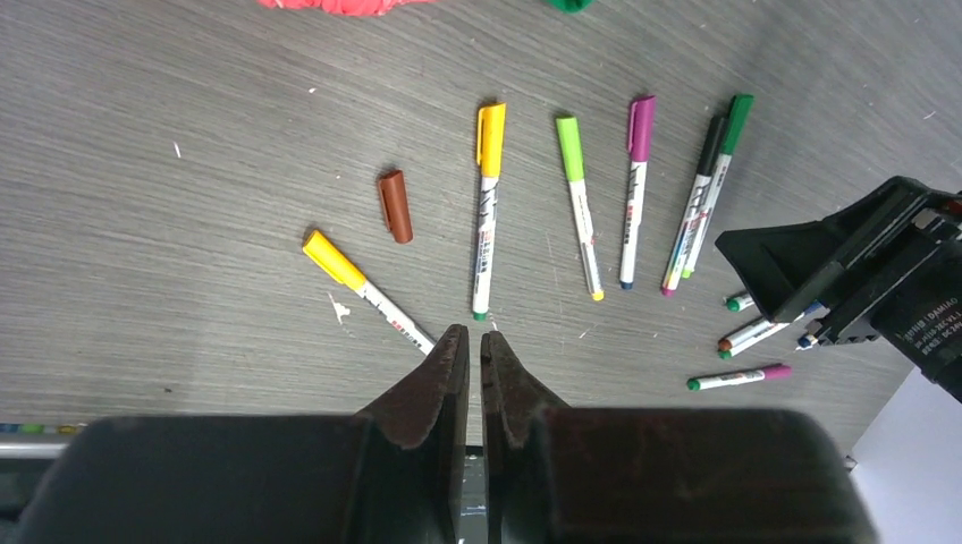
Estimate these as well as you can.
Operator: What's the approach distance from the fingertips to the pen seen at (x=642, y=107)?
(A) 19.8 centimetres
(B) 41.3 centimetres
(C) 86.0 centimetres
(D) 179.3 centimetres
Robot: (A)
Operator: my fingertips and the brown cap seen at (x=391, y=192): how far apart?
(A) 20.4 centimetres
(B) 14.4 centimetres
(C) 10.2 centimetres
Robot: (B)
Operator: How deep is the green cap seen at (x=570, y=138) relative to the fingertips, in the gripper's pointing direction?
(A) 12.3 centimetres
(B) 17.3 centimetres
Robot: (B)
Operator: Need the left-right offset of the green cap seen at (x=570, y=138) wrt the fingertips.
(A) 5.7 centimetres to the right
(B) 5.7 centimetres to the left
Robot: (A)
